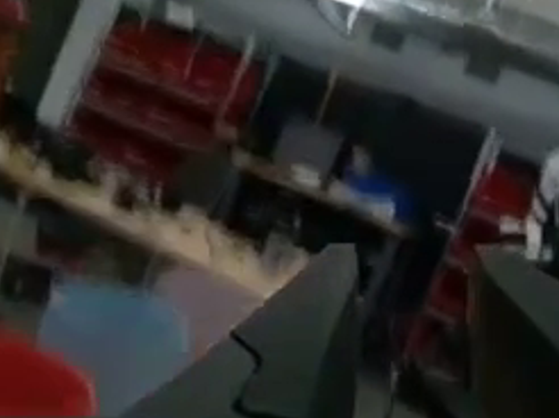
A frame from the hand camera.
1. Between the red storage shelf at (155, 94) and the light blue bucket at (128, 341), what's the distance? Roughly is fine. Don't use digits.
Four thousand seven hundred twenty-nine millimetres
